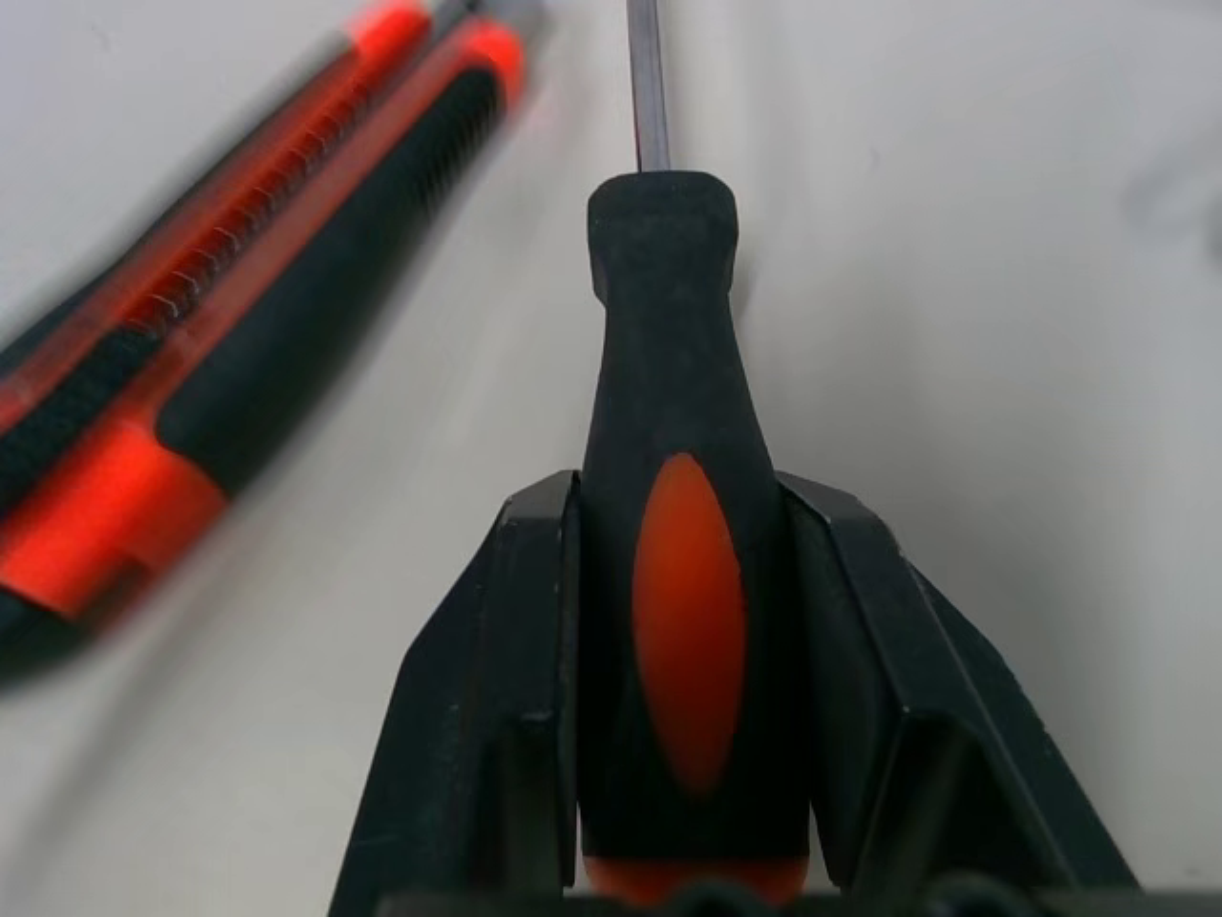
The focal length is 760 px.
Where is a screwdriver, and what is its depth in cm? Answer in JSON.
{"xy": [155, 390], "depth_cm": 10.2}
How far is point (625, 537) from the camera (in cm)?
7.6
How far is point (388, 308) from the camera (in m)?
0.126
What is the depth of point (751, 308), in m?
0.128
